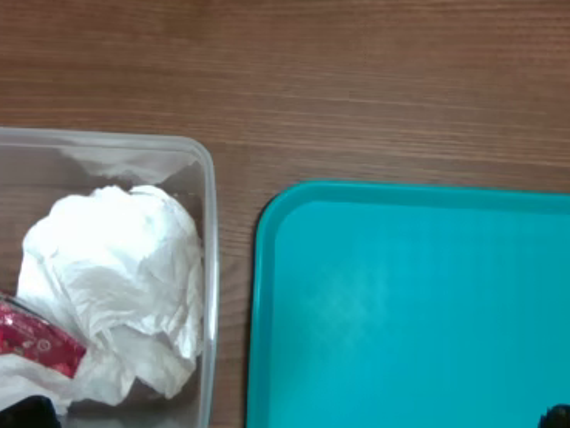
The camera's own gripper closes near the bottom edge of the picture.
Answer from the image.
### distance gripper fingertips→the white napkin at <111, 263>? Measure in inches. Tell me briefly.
11.2 in from the fingertips.

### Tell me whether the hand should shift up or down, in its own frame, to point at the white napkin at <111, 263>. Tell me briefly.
Move down.

